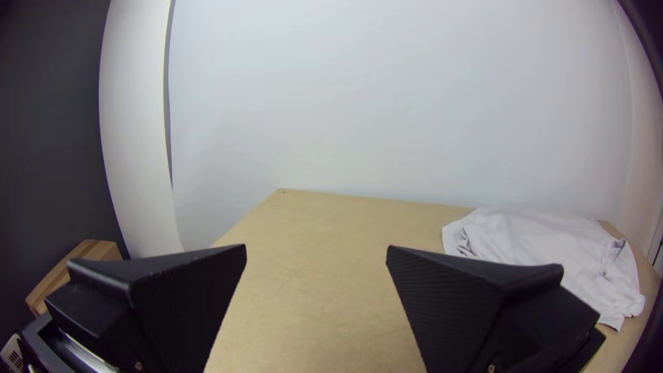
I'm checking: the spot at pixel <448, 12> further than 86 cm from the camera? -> nope
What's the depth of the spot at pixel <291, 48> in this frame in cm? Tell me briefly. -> The range from the camera to the spot at pixel <291, 48> is 49.6 cm.
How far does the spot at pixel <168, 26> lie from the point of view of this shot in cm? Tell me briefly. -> From the lens, the spot at pixel <168, 26> is about 53.7 cm away.
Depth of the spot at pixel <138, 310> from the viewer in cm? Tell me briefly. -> The spot at pixel <138, 310> is at a depth of 3.7 cm.
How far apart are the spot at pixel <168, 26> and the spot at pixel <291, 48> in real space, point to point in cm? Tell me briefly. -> distance from the spot at pixel <168, 26> to the spot at pixel <291, 48> is roughly 48.3 cm
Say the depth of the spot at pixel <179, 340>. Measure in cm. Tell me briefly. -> Relative to the camera, the spot at pixel <179, 340> sits at a depth of 5.0 cm.
